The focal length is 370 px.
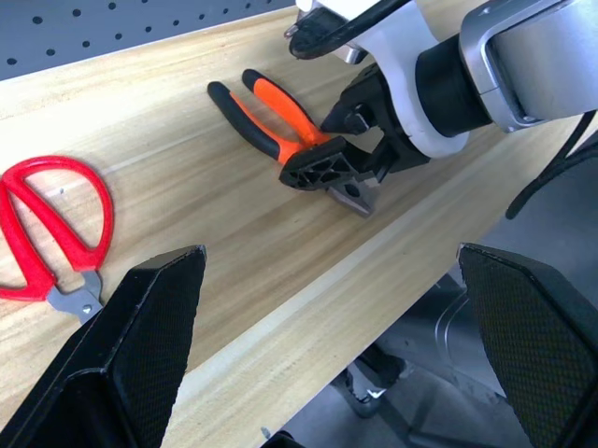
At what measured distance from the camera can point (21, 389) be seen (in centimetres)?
18.6

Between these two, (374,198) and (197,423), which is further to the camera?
(374,198)

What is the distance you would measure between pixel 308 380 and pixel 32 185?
0.211 meters

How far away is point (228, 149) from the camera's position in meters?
0.280

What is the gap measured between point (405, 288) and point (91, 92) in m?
0.273

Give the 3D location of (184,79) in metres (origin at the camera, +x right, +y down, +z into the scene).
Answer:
(-0.091, -0.119, 0.299)

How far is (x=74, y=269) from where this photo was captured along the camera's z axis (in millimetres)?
210

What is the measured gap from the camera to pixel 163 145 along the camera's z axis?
10.53 inches

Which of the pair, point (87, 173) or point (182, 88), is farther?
point (182, 88)

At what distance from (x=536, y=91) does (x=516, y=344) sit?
0.126m

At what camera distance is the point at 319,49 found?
0.177 meters

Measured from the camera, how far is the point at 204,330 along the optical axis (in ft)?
0.728

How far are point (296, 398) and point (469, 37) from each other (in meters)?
0.209

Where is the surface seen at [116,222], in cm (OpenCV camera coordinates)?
(-11.5, -0.2, 23.5)

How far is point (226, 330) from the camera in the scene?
0.739ft

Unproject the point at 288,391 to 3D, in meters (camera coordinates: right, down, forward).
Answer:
(-0.005, 0.100, 0.220)

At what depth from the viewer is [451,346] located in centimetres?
34.2

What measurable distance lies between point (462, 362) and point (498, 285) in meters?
0.295

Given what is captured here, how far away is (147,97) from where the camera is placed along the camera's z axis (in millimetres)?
282

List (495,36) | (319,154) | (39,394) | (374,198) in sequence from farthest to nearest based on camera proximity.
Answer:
(374,198) → (319,154) → (495,36) → (39,394)

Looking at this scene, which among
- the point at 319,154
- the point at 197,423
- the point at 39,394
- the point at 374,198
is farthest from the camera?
the point at 374,198

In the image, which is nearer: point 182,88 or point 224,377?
point 224,377

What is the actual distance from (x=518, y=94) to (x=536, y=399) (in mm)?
140
